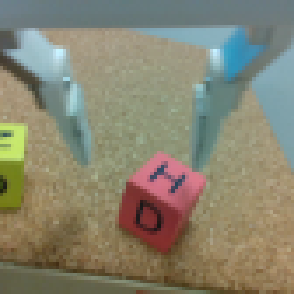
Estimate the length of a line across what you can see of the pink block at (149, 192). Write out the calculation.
Real span ≈ 3.7 cm
Edge pixels: (129, 179), (187, 218)
Apparent span = √((187 - 129)² + (218 - 179)²) = 70 px
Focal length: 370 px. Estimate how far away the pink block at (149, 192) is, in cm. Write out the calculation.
Distance from the camera = focal length · real span / apparent span = 370 · 3.7 / 70 = 19.6 cm
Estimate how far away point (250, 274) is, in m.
0.208
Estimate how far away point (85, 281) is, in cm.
19.1
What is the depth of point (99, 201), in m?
0.227
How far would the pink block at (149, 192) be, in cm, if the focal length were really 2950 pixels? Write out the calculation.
Distance from the camera = focal length · real span / apparent span = 2950 · 3.7 / 70 = 155.9 cm
